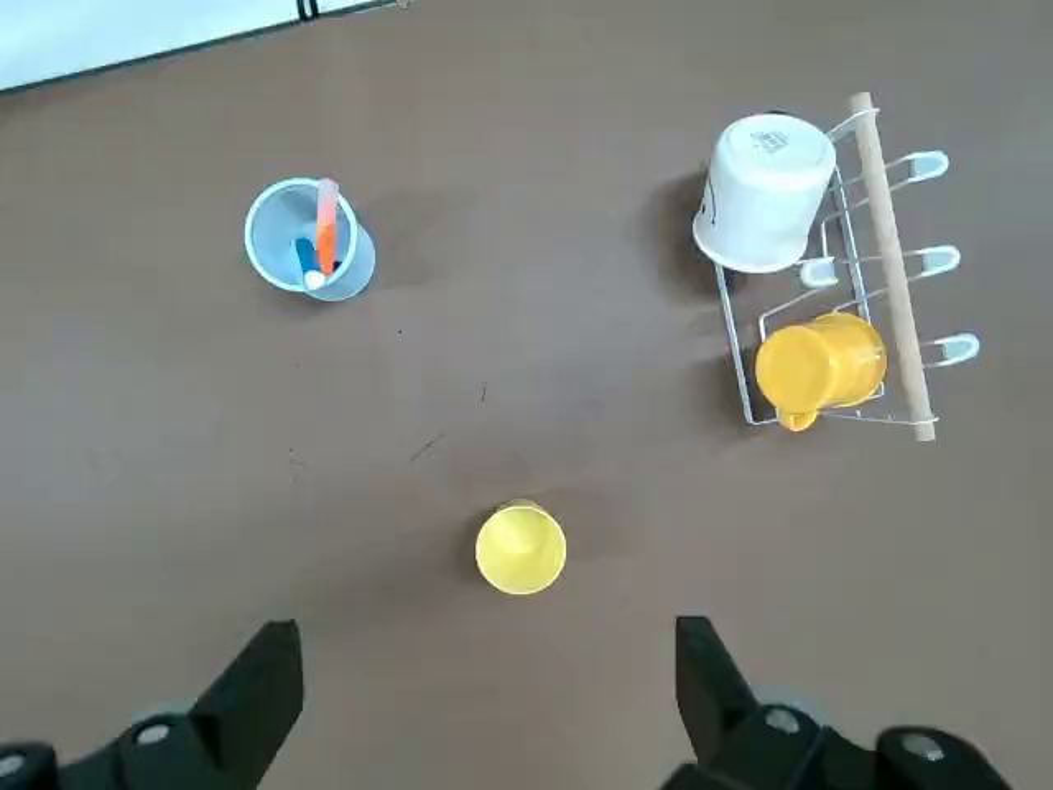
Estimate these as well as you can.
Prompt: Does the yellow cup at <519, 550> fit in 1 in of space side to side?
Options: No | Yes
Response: No

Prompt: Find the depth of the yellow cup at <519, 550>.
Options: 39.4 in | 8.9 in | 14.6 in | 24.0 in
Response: 24.0 in

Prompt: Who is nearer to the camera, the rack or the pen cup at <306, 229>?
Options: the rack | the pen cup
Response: the rack

